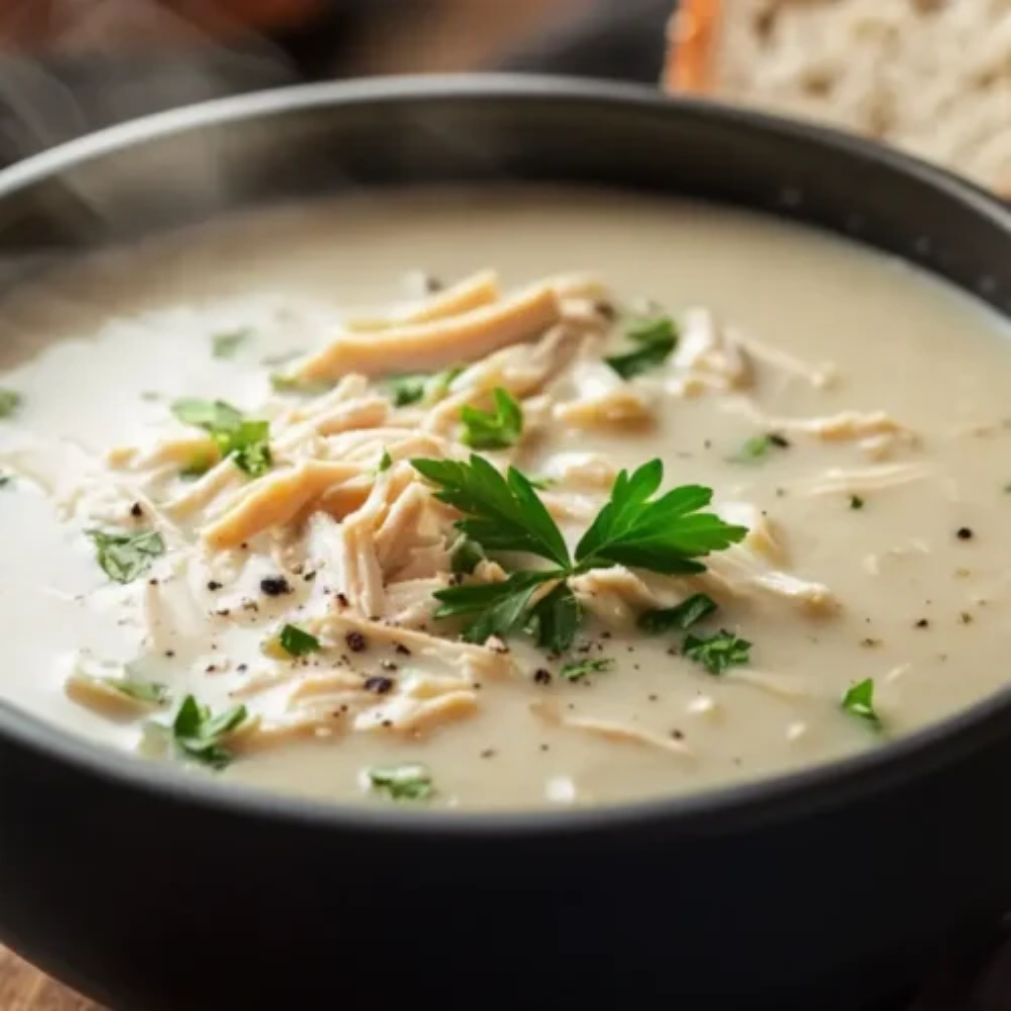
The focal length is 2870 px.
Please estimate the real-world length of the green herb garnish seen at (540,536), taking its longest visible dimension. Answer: 4.5 centimetres.
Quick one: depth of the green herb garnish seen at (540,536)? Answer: 41.1 centimetres.
